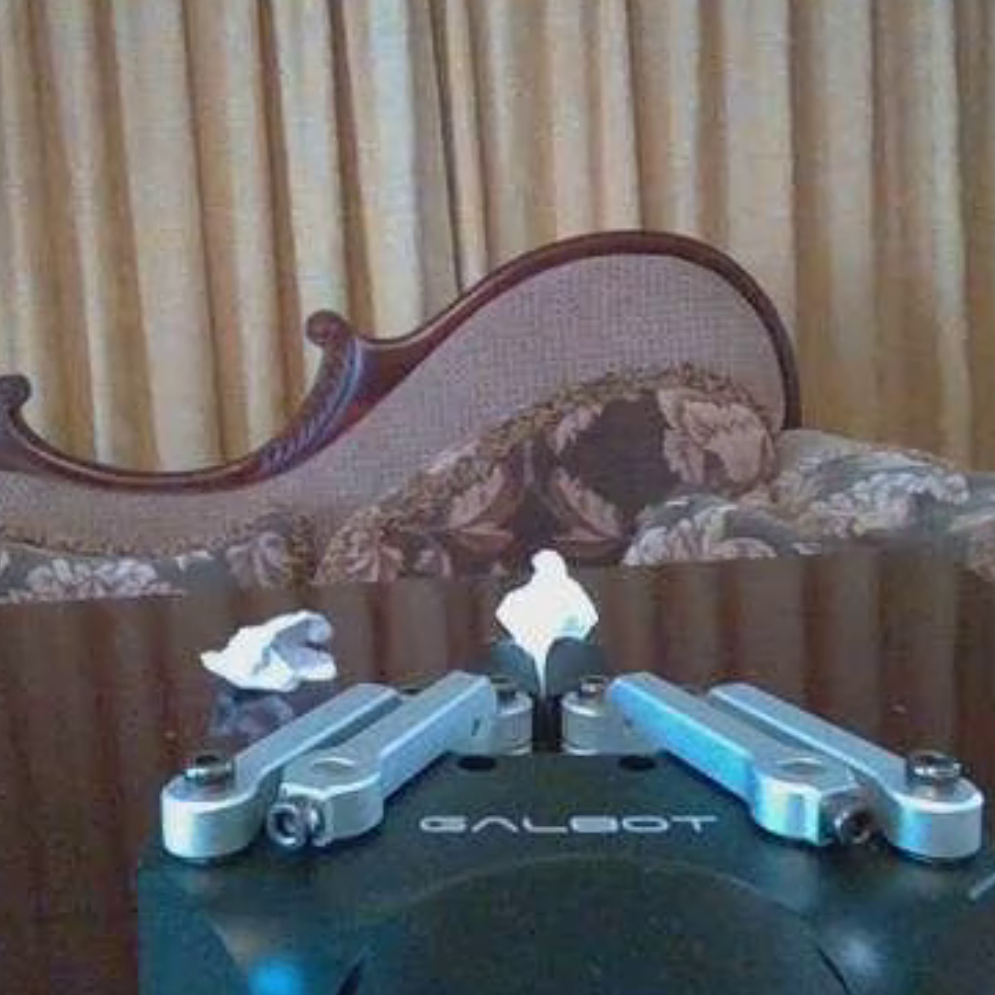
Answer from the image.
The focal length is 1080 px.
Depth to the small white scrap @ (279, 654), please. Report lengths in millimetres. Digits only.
517
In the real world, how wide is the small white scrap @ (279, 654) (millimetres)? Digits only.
33
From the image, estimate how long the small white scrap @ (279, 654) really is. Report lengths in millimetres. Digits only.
60
